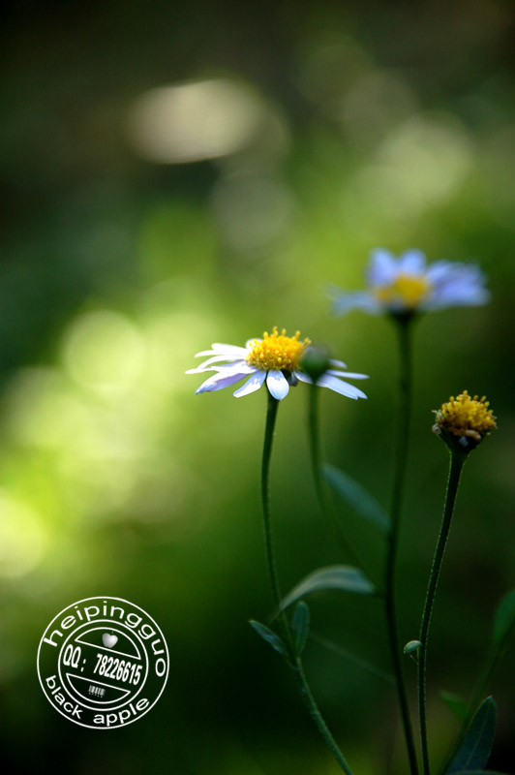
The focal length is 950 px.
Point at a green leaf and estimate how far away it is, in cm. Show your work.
Pixel: (331, 582)
Opposite edges: (283, 599), (366, 576)
Size in pixels = sqrt((366 - 283)**2 + (599 - 576)**2) = 86 px
Real size ~ 1.2 cm
Distance from the camera = focal length * real size / size in pixels = 950 * 1.2 / 86 = 13.3 cm
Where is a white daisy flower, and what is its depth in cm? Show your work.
Pixel: (269, 367)
Opposite edges: (190, 369), (366, 375)
Size in pixels = sqrt((366 - 190)**2 + (375 - 369)**2) = 176 px
Real size ~ 2.7 cm
Distance from the camera = focal length * real size / size in pixels = 950 * 2.7 / 176 = 14.6 cm
